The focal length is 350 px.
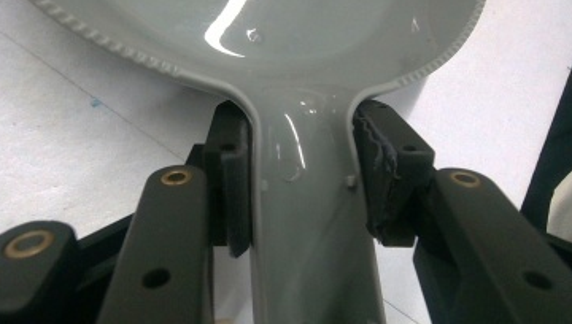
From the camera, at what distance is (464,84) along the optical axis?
6.06 inches

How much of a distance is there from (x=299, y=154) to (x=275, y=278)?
3.2 centimetres

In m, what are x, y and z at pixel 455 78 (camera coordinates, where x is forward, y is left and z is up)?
(0.153, -0.074, 0.037)

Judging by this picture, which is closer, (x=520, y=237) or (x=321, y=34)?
(x=520, y=237)

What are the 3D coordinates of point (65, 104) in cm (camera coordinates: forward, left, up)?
(10.1, 6.6, 1.7)

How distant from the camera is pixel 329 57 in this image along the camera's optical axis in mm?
124

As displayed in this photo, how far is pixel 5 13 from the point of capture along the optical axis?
100mm

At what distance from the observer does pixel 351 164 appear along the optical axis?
93 millimetres

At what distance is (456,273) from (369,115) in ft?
0.146

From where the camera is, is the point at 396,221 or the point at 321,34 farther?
the point at 321,34

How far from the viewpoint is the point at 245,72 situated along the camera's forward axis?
10.9 centimetres

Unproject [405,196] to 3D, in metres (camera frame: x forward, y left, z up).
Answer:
(0.081, -0.028, -0.008)

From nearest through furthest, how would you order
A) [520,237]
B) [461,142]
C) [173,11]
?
[520,237]
[173,11]
[461,142]

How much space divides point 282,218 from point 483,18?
14.8cm

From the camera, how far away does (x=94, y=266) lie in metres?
0.066

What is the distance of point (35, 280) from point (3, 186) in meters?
0.061

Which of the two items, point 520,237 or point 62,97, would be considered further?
point 62,97

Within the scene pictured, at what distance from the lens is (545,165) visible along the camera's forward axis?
0.992ft

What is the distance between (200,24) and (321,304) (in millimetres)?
89

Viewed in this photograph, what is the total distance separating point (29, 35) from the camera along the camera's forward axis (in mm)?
101

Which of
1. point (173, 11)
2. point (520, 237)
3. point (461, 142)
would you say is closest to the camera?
point (520, 237)

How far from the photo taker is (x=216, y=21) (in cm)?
11.0

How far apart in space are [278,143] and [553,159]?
0.319m
